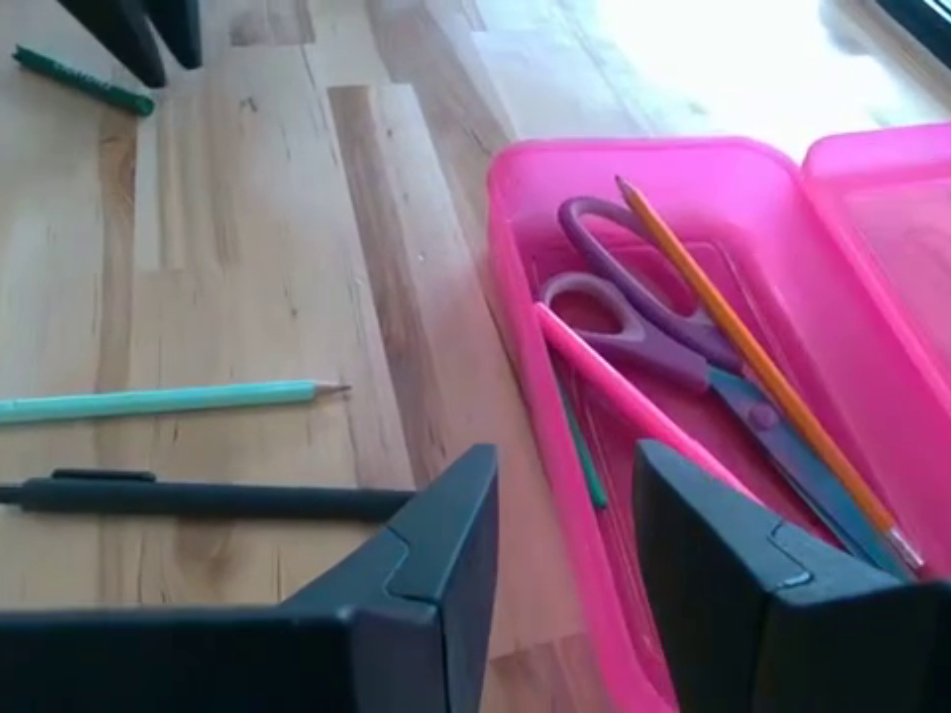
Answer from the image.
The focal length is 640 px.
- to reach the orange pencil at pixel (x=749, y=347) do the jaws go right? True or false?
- true
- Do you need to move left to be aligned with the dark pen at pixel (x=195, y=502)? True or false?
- true
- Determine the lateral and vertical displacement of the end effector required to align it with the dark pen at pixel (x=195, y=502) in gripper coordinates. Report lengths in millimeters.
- left 103 millimeters and down 53 millimeters
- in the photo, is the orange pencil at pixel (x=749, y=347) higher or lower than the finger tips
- higher
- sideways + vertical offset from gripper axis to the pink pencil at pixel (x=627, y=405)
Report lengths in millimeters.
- right 33 millimeters and down 38 millimeters
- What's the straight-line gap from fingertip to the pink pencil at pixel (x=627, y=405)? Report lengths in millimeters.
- 120 millimeters
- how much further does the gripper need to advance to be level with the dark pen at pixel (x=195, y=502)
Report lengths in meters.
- 0.070 meters
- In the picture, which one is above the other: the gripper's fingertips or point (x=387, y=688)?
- the gripper's fingertips
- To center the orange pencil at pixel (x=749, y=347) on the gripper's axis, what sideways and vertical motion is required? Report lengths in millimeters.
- right 85 millimeters and down 26 millimeters
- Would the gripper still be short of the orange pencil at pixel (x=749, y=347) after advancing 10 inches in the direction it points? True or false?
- false
